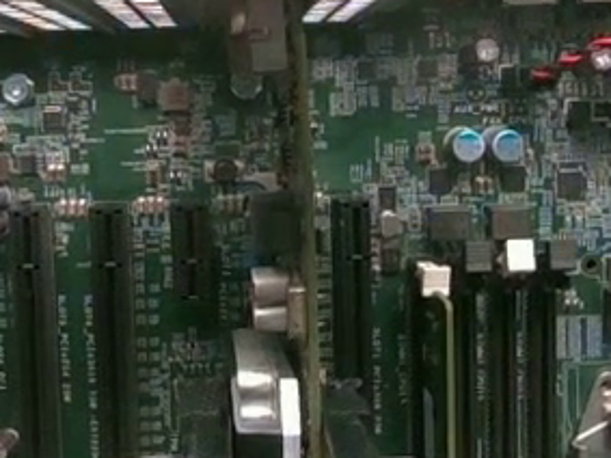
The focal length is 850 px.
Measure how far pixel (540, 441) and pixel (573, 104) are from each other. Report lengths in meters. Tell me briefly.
Best guess: 0.088m.
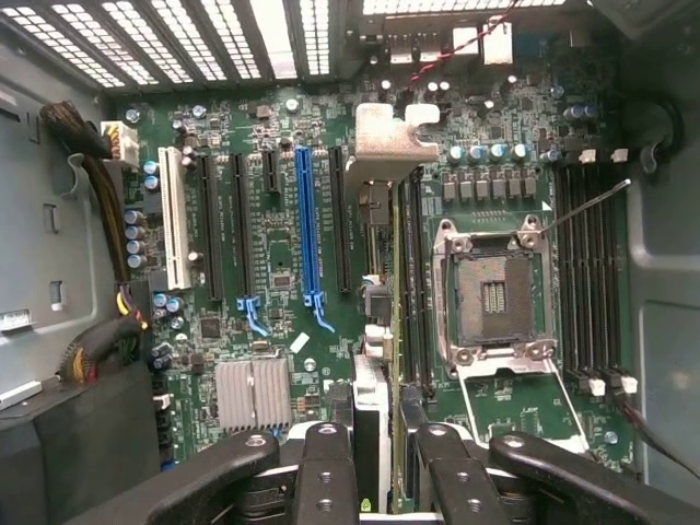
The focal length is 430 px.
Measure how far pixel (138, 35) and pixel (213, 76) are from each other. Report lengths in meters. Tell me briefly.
Best guess: 0.054m.
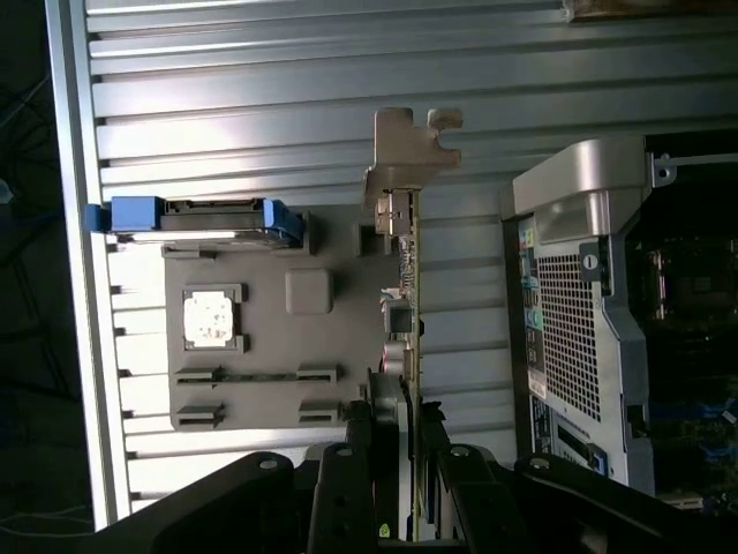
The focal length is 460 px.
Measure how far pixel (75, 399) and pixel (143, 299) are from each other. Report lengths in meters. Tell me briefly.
Best guess: 1.041m.
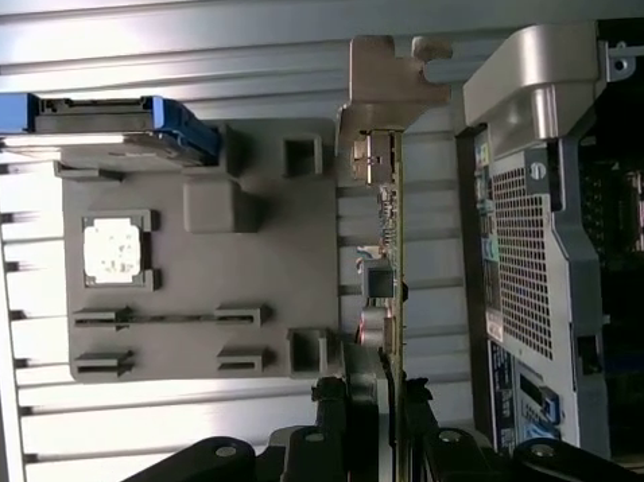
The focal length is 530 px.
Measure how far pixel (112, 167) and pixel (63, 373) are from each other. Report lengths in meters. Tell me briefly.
Best guess: 0.183m.
